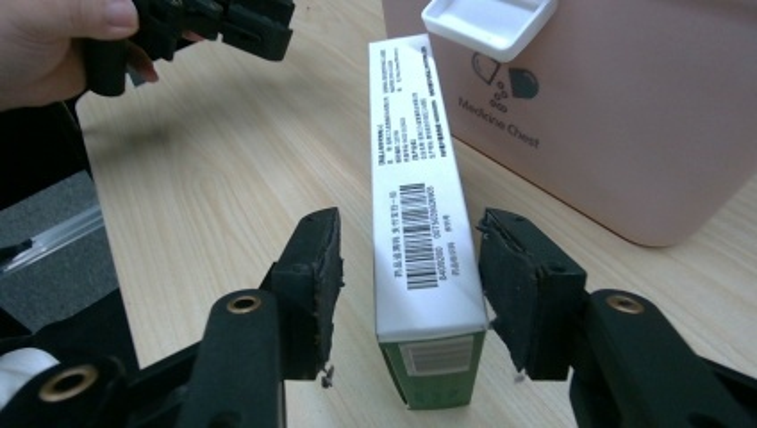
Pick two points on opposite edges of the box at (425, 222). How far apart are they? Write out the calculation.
Physical size: about 2.8 cm
Opposite edges: (373, 230), (467, 216)
Apparent size = sqrt((467 - 373)^2 + (230 - 216)^2) = 95 px
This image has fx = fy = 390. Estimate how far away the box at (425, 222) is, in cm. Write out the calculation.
Distance = focal length * physical size / apparent size = 390 * 2.8 / 95 = 11.5 cm
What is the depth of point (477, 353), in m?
0.088
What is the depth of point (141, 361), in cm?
19.9
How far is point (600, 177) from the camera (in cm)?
18.5
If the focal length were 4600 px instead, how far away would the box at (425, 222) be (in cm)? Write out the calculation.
Distance = focal length * physical size / apparent size = 4600 * 2.8 / 95 = 135.6 cm
